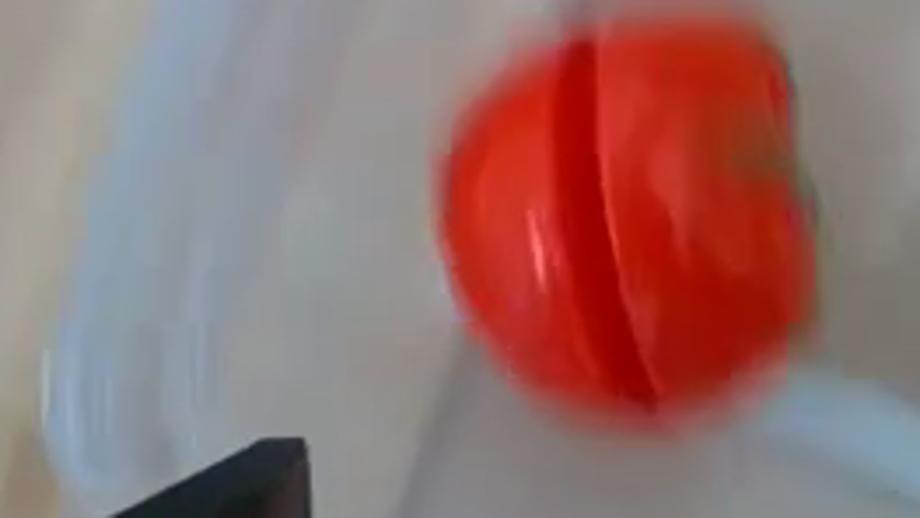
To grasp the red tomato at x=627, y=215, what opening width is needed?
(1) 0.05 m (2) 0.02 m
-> 1
